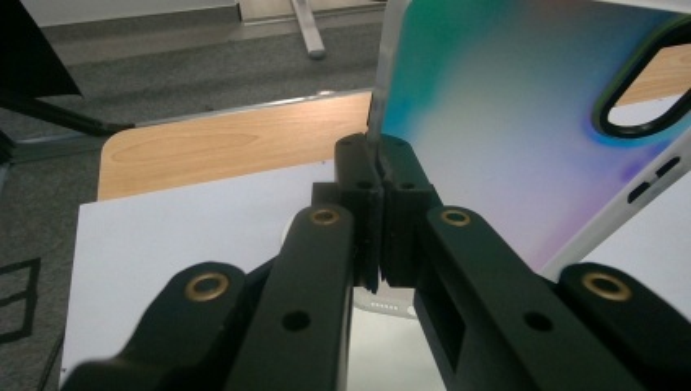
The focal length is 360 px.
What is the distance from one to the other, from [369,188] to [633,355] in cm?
6.0

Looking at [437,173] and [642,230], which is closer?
[437,173]

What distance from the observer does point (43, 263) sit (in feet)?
3.14

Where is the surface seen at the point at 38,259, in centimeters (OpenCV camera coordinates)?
(-84.1, 17.5, 95.9)

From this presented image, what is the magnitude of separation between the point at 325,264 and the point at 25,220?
1.33 meters

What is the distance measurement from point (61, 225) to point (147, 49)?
0.75m

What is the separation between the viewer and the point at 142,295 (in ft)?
0.81

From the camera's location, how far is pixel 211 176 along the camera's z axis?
332mm

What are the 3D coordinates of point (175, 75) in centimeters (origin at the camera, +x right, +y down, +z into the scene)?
(-63.4, -44.6, 130.7)

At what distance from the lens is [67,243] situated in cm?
99.3

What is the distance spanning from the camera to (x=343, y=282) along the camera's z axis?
0.200 ft

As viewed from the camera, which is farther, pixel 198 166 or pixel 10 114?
pixel 10 114

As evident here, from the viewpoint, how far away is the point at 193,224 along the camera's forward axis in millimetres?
281

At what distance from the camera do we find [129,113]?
1.20 m

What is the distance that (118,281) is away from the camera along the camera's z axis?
0.829ft

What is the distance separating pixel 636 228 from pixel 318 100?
0.33m

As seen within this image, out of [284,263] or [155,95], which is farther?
[155,95]

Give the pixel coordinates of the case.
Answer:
(504, 123)
